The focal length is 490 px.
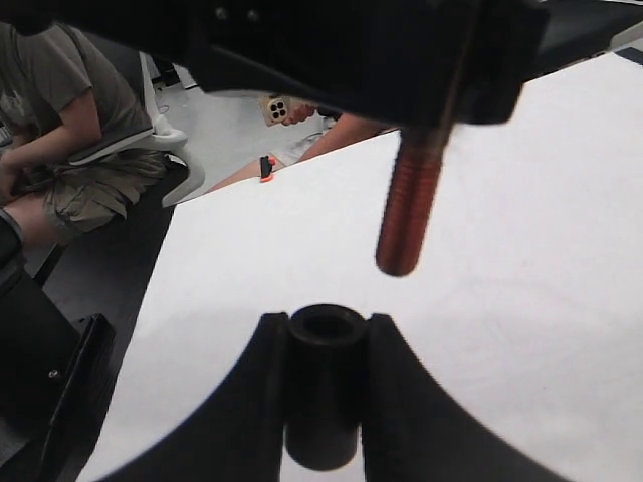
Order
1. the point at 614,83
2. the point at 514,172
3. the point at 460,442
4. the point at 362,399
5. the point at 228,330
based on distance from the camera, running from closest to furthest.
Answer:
the point at 460,442 → the point at 362,399 → the point at 228,330 → the point at 514,172 → the point at 614,83

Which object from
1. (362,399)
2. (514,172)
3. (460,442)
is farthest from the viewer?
(514,172)

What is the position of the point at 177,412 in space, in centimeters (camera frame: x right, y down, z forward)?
(-10.9, 14.3, 36.9)

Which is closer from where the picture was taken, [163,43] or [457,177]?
[163,43]

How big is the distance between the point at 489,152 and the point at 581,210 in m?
0.136

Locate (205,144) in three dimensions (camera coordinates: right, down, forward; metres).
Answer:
(-0.561, -0.358, 2.333)

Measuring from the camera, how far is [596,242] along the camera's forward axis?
0.367 meters

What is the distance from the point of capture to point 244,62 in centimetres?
10.7

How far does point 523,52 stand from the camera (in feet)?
0.264

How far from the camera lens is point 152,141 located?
1339 mm

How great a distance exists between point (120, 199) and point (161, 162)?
171 mm

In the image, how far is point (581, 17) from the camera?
1149 mm

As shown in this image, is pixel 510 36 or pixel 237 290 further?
pixel 237 290

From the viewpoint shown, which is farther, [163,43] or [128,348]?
[128,348]

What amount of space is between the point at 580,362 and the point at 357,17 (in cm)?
28.4

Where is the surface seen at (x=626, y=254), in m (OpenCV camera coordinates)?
(0.212, 0.024, 0.348)

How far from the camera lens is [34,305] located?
0.411 meters

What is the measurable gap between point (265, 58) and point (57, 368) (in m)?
0.410

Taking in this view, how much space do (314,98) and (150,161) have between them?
1.392 meters

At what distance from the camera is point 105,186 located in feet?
4.310

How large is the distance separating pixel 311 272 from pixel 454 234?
0.132m

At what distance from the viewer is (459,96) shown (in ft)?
0.267

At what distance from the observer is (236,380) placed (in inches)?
3.69
